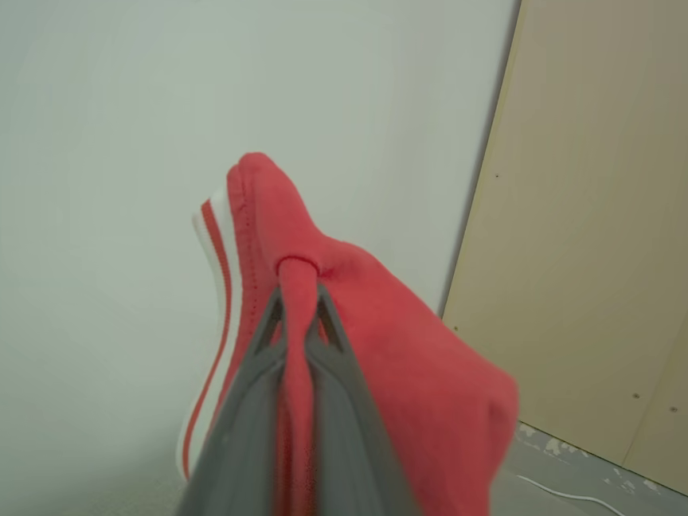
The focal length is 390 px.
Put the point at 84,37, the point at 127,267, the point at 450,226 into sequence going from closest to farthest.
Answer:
the point at 84,37, the point at 127,267, the point at 450,226

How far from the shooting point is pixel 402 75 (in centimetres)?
79.8

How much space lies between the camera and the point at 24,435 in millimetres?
372

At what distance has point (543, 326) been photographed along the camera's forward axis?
1.02 metres

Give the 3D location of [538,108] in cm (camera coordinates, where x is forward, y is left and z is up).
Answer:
(99.3, -46.0, 35.4)

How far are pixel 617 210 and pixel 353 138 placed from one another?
61.4 centimetres

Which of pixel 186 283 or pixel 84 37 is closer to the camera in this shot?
pixel 84 37

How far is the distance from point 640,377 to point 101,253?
110.2cm

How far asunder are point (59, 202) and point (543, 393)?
3.701 ft

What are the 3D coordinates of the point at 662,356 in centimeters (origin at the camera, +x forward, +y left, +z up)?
(88.5, -68.9, -21.5)

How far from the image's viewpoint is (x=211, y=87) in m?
0.48

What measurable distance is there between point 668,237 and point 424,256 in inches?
19.72

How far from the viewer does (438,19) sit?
2.771 feet

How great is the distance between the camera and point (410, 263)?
1.00 m

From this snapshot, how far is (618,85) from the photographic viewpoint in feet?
2.94

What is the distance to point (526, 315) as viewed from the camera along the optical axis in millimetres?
1038

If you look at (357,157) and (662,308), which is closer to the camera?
(357,157)
